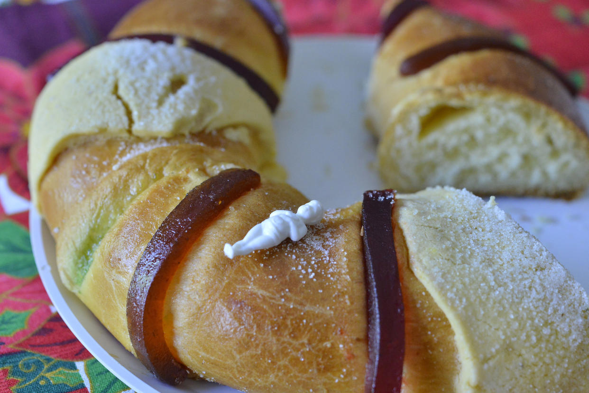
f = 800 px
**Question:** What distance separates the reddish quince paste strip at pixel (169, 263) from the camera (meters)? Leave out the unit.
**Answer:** 0.23

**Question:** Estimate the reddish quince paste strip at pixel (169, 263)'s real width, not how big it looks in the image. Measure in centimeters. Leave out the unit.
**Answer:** 1

